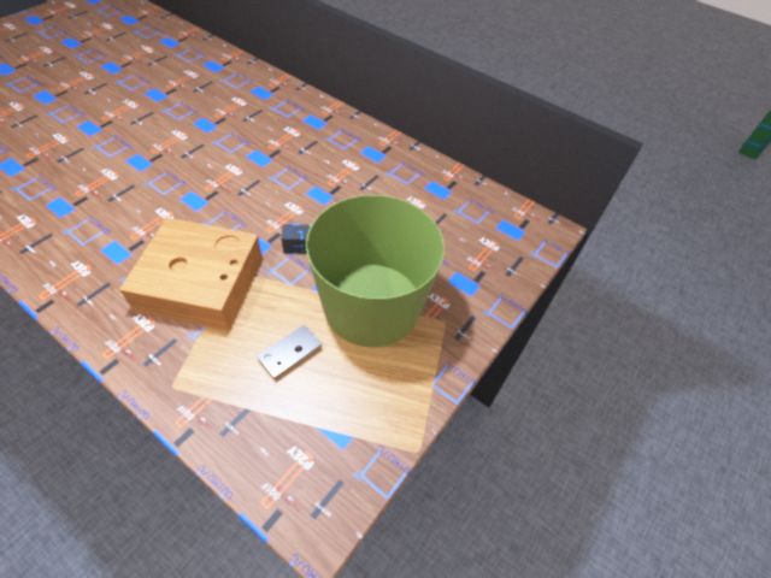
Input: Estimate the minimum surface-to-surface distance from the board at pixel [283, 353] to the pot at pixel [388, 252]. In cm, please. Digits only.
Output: 3.1
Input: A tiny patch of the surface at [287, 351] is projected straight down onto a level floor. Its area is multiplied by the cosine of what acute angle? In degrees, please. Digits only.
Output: 1
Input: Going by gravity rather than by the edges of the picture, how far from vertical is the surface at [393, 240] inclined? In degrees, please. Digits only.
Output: 6
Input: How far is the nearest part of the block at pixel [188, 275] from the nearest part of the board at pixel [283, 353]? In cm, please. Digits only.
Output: 7.5
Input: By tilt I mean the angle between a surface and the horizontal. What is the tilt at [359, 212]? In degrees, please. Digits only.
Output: 84
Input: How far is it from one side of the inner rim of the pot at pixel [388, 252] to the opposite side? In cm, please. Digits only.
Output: 19.7
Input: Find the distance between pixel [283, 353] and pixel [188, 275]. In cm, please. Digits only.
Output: 19.9
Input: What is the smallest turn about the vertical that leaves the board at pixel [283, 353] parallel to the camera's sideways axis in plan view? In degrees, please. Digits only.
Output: 42
